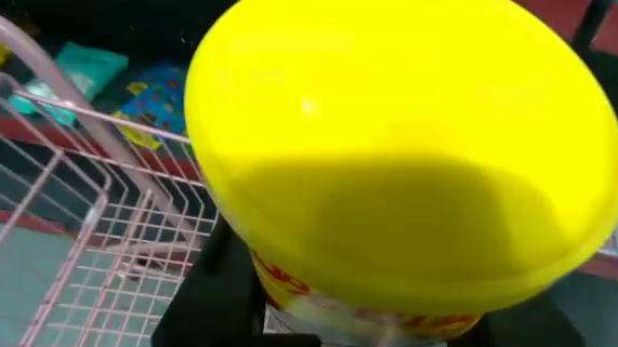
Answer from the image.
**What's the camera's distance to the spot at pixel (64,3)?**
Roughly 74.3 cm.

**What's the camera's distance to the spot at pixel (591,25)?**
Roughly 31.4 cm.

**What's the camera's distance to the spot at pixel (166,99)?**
Roughly 68.2 cm.

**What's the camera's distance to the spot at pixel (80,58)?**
Roughly 73.5 cm.

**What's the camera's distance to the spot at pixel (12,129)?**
Roughly 65.2 cm.

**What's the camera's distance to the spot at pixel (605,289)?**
Roughly 104.6 cm.

